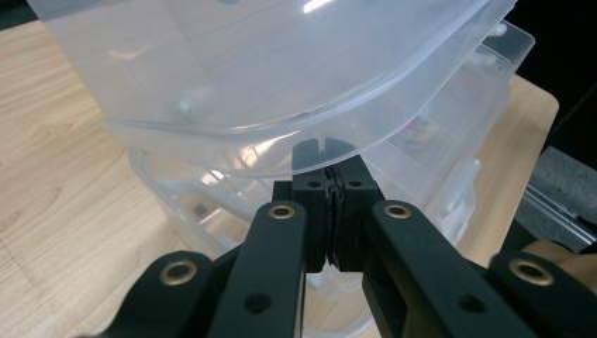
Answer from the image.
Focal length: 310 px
nearest to cam (the spot at pixel column 579, row 242|the spot at pixel column 213, row 214): the spot at pixel column 213, row 214
farther from viewpoint the spot at pixel column 593, row 182 vs the spot at pixel column 109, row 251: the spot at pixel column 593, row 182
the spot at pixel column 320, row 171 distance from lens: 9.7cm
farther one between the spot at pixel column 196, row 240 and the spot at pixel column 10, row 109: the spot at pixel column 10, row 109
